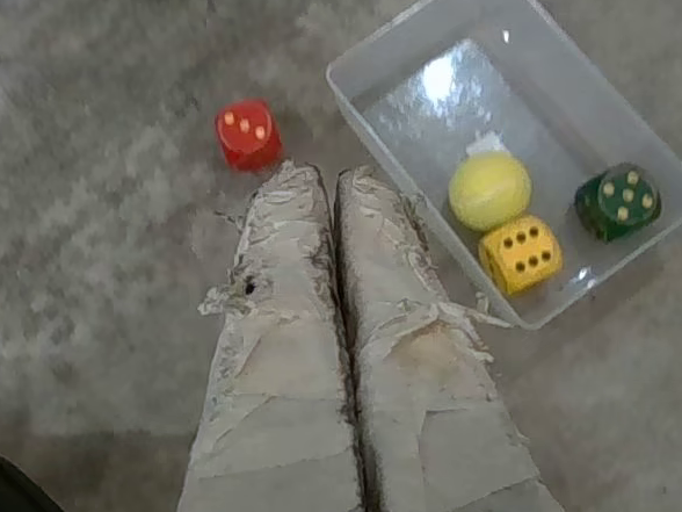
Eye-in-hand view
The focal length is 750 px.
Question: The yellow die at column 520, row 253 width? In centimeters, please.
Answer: 5.9 cm

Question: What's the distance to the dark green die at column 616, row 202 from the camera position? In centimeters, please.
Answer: 58.5 cm

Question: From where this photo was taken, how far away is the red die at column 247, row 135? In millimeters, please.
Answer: 626 mm

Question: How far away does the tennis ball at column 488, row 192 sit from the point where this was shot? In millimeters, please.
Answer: 587 mm

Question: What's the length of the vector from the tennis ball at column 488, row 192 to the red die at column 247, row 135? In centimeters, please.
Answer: 20.2 cm

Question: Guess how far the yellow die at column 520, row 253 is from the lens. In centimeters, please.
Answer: 58.0 cm

